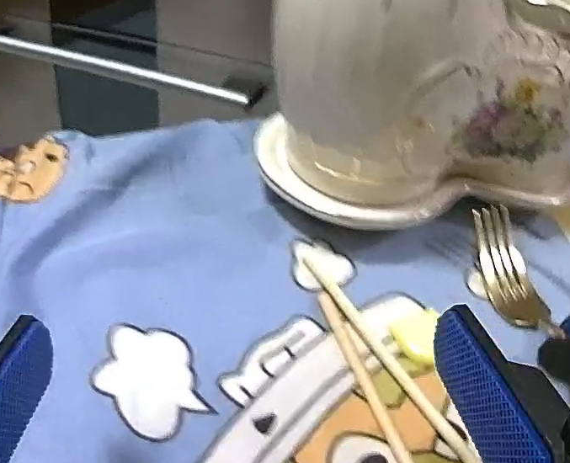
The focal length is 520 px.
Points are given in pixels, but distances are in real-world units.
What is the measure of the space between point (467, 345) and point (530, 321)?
124 millimetres

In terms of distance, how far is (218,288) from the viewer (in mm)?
208

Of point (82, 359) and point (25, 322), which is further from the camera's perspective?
point (82, 359)

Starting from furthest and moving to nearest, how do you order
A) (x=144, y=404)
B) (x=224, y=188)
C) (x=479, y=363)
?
(x=224, y=188), (x=144, y=404), (x=479, y=363)

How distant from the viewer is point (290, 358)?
0.188m

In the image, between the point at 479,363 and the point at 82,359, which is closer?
the point at 479,363

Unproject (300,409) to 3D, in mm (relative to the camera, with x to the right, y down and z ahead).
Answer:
(6, 62, 172)

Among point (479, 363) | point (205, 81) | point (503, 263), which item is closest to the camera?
point (479, 363)

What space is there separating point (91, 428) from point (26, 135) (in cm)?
80.6

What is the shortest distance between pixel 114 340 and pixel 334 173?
0.372 feet

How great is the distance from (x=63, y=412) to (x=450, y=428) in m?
0.132

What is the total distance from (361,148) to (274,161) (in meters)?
0.052

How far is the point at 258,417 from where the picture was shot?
167 millimetres

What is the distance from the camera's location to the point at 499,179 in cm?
24.2

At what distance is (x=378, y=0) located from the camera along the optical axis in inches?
6.36

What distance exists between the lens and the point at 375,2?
0.533ft

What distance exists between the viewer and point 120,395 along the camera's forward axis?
16.4 cm

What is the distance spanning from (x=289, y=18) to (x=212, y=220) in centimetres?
9.7

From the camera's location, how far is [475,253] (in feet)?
0.793

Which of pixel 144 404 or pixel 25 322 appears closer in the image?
pixel 25 322

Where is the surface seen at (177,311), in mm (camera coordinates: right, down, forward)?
(-41, 31, 196)

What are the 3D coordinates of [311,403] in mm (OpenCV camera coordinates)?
(10, 60, 174)

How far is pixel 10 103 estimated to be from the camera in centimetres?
78.6
